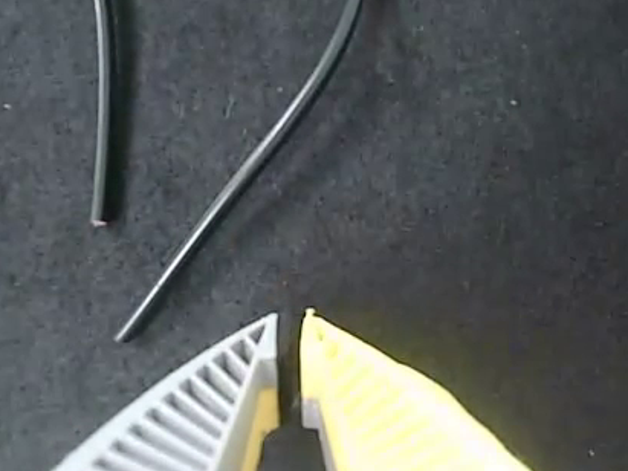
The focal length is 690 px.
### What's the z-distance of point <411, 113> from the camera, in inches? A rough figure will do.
5 in

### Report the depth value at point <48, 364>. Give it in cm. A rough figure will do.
14 cm

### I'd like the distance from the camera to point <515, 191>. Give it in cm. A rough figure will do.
14 cm

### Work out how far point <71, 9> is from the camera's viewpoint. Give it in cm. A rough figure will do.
14 cm

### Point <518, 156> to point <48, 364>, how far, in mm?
101 mm

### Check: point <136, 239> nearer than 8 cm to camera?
No

